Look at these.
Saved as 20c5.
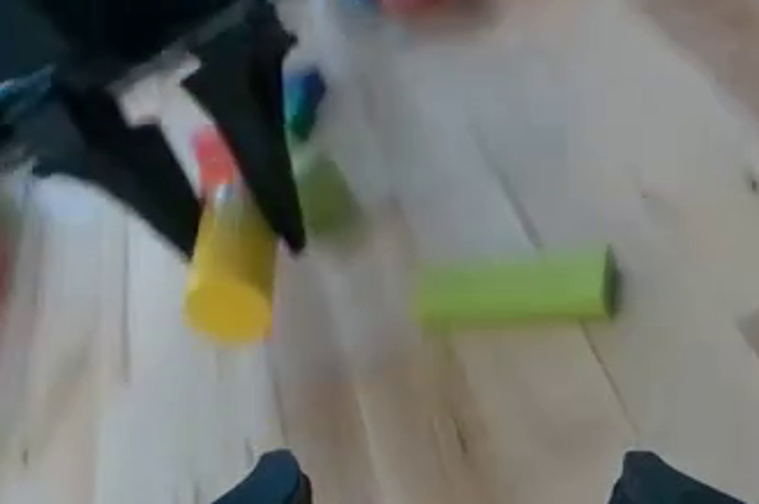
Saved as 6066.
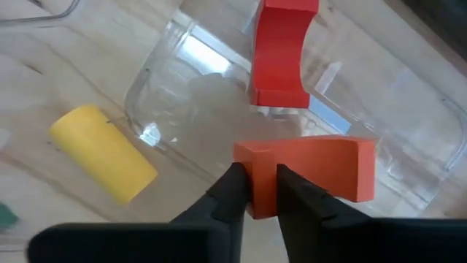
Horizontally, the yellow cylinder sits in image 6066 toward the left.
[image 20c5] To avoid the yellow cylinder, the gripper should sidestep right.
